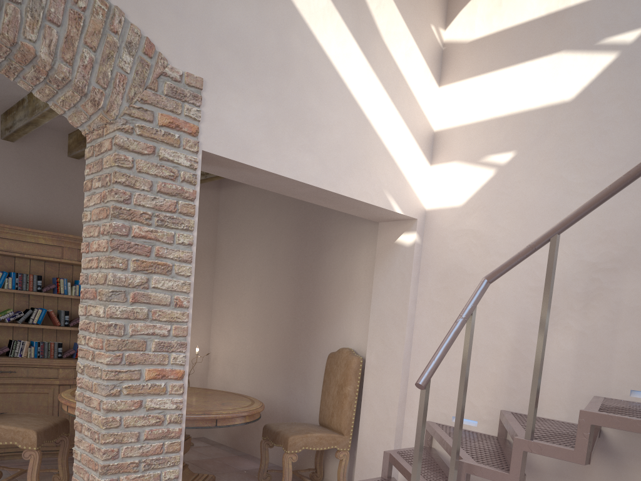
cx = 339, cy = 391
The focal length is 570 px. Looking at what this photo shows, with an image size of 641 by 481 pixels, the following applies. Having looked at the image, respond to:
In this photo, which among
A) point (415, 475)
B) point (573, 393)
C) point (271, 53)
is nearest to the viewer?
point (415, 475)

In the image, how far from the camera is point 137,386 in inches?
113

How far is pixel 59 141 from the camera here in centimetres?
508

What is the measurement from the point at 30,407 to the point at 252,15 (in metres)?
3.67

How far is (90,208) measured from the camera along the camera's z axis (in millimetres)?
2876

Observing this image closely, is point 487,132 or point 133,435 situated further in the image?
point 487,132

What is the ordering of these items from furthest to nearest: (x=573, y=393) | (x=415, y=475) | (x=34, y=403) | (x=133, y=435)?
(x=34, y=403) → (x=573, y=393) → (x=133, y=435) → (x=415, y=475)

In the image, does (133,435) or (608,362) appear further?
(608,362)

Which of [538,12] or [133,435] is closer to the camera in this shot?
[133,435]

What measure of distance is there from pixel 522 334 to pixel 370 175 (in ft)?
4.78

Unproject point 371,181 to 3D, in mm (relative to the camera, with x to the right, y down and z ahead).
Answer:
(213, -1409, 3804)

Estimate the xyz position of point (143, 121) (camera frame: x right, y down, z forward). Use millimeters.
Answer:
(-937, -1287, 2703)

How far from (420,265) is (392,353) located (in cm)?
69

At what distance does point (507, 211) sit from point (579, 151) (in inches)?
21.1

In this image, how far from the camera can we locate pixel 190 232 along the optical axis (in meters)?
2.95

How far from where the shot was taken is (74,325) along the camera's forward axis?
17.6 ft

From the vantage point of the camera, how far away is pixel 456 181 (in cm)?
404

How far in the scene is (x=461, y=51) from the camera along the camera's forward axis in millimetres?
3996

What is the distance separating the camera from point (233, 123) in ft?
9.97

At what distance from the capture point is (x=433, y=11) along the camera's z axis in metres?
3.98

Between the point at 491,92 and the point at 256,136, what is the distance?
1746 mm

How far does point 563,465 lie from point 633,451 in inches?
16.6

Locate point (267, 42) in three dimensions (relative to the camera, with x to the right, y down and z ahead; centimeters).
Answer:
(-40, -191, 311)
